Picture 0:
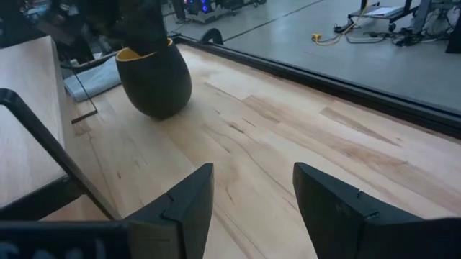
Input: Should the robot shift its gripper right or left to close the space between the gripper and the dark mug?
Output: left
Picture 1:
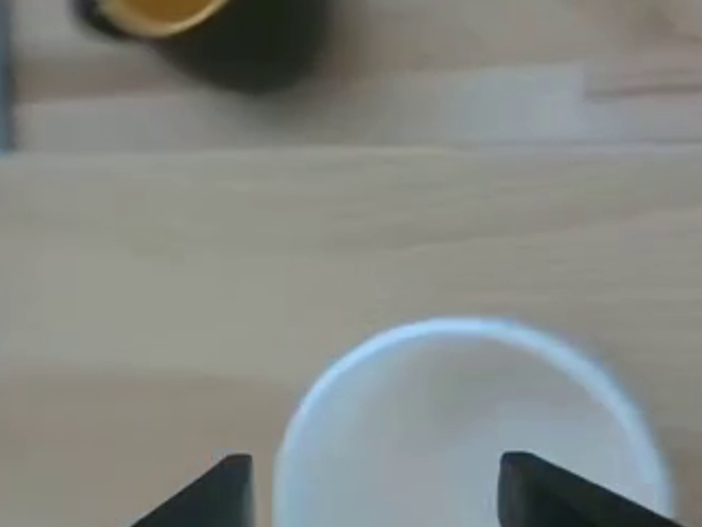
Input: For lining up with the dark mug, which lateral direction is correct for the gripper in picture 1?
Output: left
